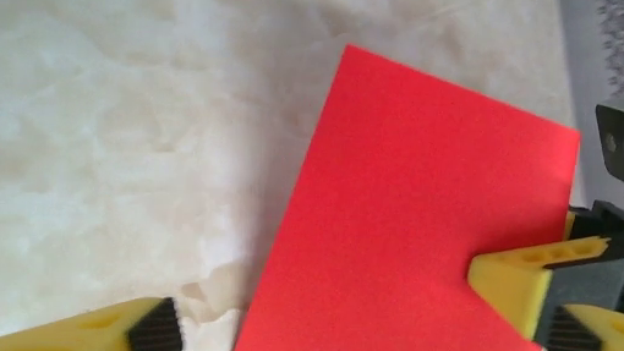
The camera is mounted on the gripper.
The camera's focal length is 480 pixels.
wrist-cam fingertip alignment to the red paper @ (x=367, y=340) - right 0.1 cm, down 10.9 cm
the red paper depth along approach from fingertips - 9.5 cm
